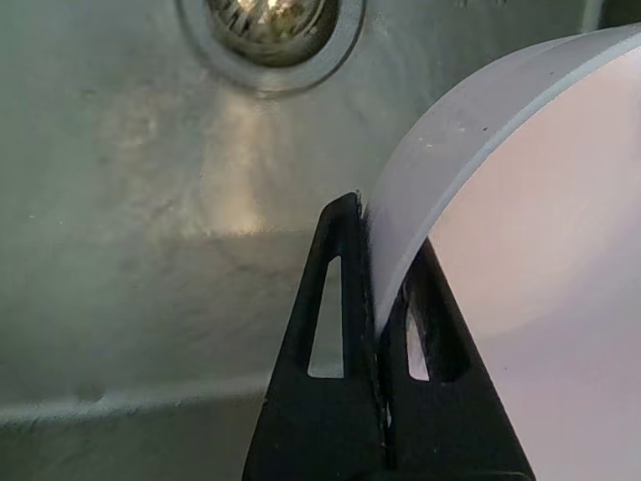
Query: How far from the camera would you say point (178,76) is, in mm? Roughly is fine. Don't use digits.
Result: three hundred thirty-one millimetres
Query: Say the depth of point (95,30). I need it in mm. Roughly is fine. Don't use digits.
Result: three hundred five millimetres
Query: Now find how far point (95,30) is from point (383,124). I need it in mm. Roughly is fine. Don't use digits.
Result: two hundred millimetres
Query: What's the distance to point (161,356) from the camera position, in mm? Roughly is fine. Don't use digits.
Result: three hundred seventy-four millimetres
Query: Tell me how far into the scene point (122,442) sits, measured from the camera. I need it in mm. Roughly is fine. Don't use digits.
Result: three hundred forty-two millimetres
